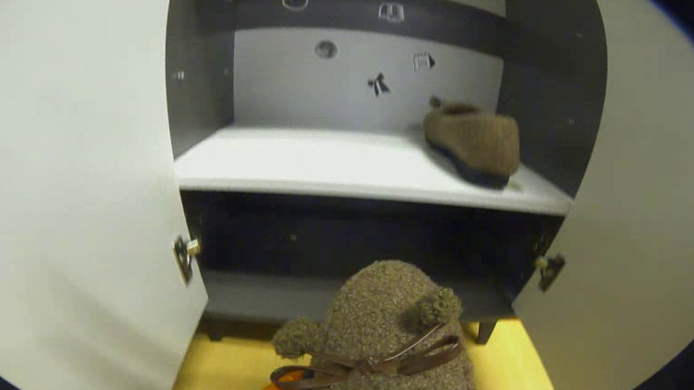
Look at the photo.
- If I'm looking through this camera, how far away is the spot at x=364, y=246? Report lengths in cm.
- roughly 48.3 cm
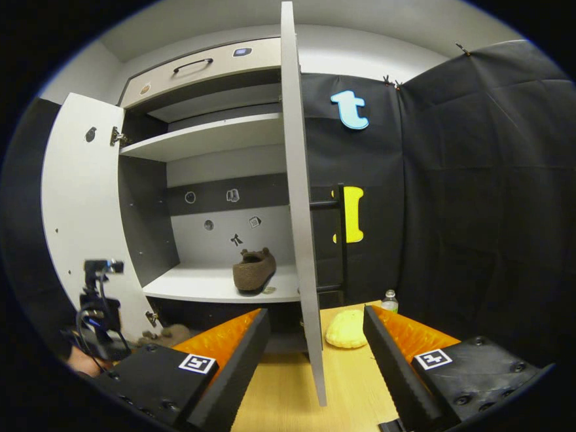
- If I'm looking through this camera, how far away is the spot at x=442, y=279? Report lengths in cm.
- roughly 77.2 cm
